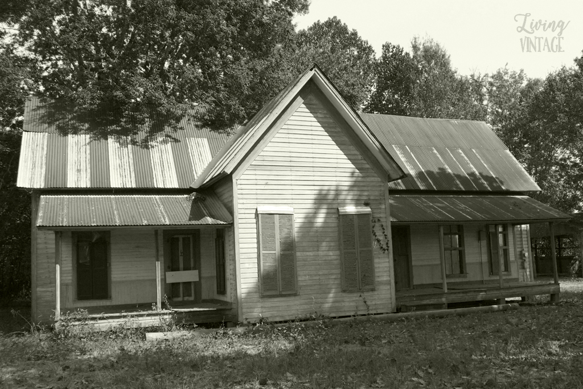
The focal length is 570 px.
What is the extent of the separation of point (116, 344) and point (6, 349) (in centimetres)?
218

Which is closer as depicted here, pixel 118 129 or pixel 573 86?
pixel 118 129

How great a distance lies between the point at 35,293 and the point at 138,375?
23.5 feet

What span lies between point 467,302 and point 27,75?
19.0 m

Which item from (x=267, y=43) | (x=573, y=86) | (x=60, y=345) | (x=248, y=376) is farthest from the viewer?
(x=573, y=86)

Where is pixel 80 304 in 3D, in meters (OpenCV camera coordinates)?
(-5.75, 2.99, 15.65)

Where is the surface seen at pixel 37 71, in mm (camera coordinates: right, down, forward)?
(-11586, -5618, 26234)

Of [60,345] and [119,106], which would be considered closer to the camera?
[60,345]

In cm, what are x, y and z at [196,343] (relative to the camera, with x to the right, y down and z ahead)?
(-211, 328, 1269)

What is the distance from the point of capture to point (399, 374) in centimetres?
923

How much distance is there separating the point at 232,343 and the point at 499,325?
6670 millimetres

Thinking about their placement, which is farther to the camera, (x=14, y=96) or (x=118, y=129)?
(x=14, y=96)

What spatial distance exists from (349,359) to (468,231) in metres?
11.9

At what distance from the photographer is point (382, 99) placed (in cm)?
4703

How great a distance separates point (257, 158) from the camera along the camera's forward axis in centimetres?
1540

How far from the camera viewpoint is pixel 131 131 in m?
18.5

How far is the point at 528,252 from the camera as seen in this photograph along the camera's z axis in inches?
866

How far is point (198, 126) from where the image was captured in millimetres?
19578

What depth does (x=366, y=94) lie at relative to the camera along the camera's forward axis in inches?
1358

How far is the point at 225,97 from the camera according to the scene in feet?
77.6

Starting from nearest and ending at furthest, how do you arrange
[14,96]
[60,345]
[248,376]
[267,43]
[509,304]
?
[248,376] → [60,345] → [509,304] → [14,96] → [267,43]

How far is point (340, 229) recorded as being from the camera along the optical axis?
52.3 feet

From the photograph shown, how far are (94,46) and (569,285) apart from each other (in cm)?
2414
